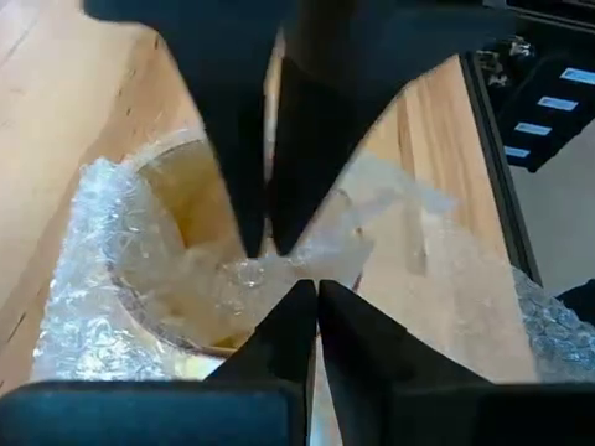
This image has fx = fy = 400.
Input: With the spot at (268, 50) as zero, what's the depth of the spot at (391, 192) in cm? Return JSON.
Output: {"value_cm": 22.5}
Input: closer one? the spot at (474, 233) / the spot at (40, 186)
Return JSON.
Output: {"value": "spot at (40, 186)"}
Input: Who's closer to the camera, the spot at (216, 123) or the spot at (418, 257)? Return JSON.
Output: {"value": "spot at (216, 123)"}
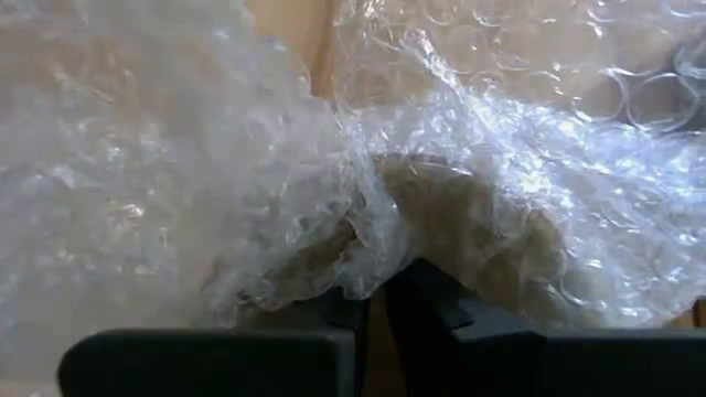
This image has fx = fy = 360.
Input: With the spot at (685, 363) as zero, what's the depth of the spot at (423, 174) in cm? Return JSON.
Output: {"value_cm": 6.0}
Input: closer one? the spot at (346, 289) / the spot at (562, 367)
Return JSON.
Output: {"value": "spot at (562, 367)"}
